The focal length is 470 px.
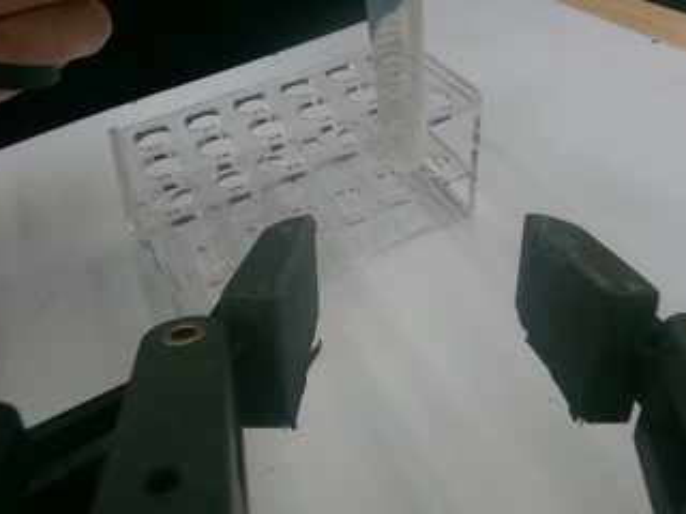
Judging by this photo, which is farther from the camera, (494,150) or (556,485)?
(494,150)

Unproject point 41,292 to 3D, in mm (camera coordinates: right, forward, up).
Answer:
(-161, 264, -19)

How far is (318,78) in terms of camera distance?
0.23m

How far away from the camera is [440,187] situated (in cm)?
22.9

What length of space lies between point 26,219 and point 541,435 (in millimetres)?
321

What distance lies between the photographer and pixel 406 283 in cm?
22.8

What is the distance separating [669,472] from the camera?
0.06 metres

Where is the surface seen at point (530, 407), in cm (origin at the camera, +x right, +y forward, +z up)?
(7.4, 17.7, -5.9)

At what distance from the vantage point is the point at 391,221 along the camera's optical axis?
240mm

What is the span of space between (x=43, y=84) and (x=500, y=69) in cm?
30.0

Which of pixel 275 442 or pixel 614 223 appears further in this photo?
pixel 614 223

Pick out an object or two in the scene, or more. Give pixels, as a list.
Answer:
- tube (399, 65)
- clear plastic rack (296, 161)

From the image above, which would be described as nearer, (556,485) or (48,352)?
(556,485)

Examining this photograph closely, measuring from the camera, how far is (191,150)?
209 mm

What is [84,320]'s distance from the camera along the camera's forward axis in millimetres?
246

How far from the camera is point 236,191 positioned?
7.43 inches

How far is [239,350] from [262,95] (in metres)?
0.18

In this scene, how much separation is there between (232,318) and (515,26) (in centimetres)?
41.4
